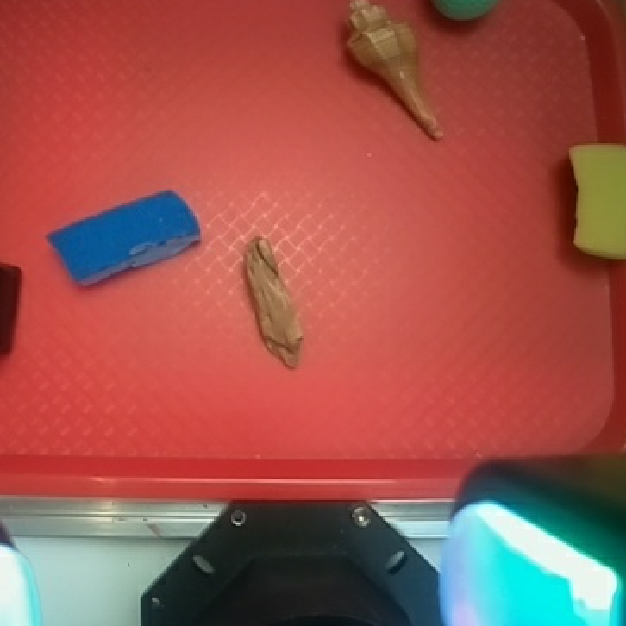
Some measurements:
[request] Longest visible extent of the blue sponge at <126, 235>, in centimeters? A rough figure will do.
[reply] I'd guess 7 centimeters.
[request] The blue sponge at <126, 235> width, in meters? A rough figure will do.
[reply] Approximately 0.03 meters.
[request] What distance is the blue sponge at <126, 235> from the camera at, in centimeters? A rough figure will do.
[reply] Estimated at 28 centimeters.
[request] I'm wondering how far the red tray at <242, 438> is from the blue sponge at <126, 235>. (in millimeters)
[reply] Straight line: 119 millimeters.
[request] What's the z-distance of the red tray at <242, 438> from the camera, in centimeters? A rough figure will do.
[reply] Roughly 30 centimeters from the viewpoint.
